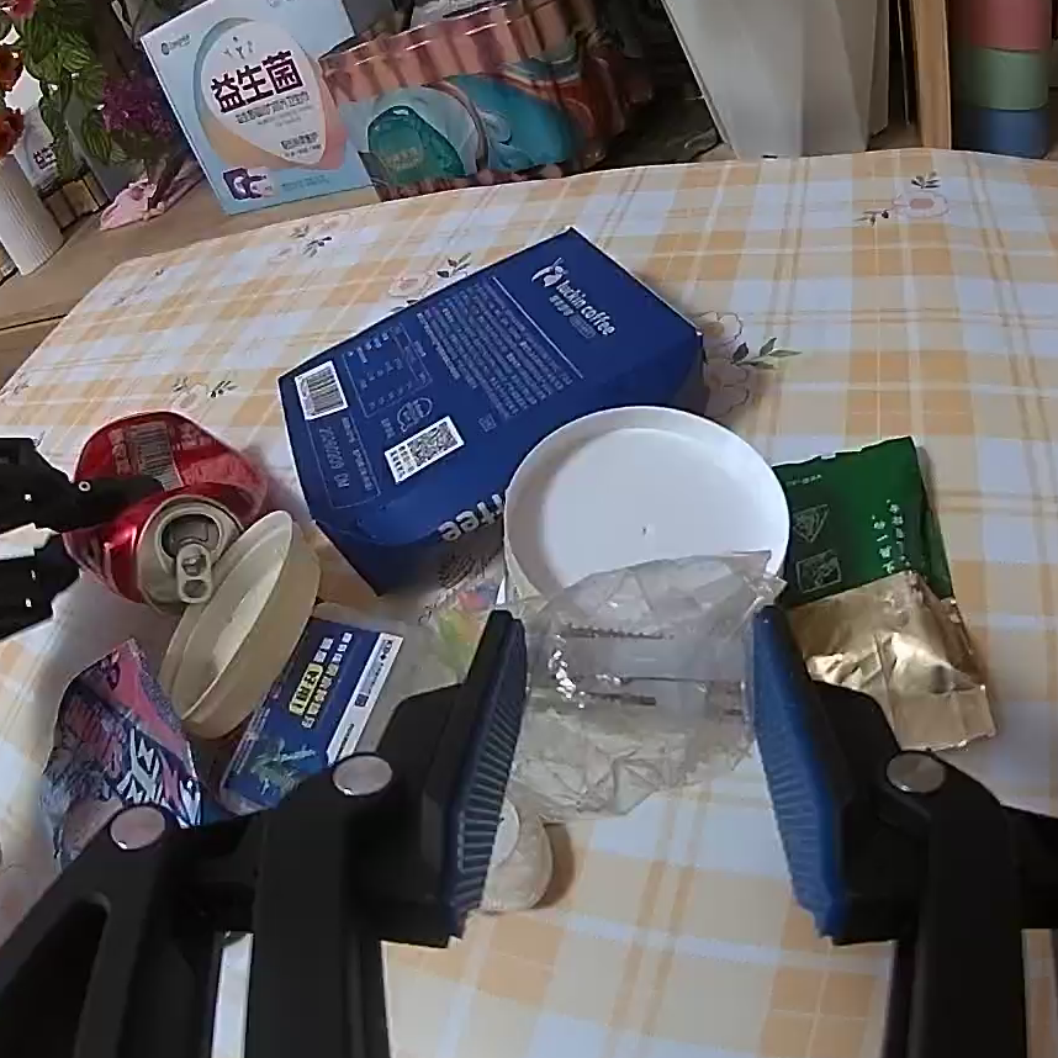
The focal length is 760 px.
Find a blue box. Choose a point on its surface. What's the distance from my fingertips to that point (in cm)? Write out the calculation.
Where the fingertips would meet: at (643, 655), depth ≈ 12.9 cm
Blue box: at (412, 427), depth ≈ 27.2 cm
Ahead = object depth - fingertip depth = 27.2 - 12.9 = 14.3 cm
Right of the fingertips ≈ -8.4 cm
Down from the fingertips ≈ -4.3 cm
Distance = sqrt(ahead^2 + right^2 + down^2) = sqrt(14.3^2 + (-8.4)^2 + (-4.3)^2) = 17.1 cm
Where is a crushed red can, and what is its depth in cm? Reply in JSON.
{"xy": [158, 549], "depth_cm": 24.6}
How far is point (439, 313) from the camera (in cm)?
32.0
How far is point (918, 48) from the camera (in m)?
0.381
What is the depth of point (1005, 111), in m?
0.417
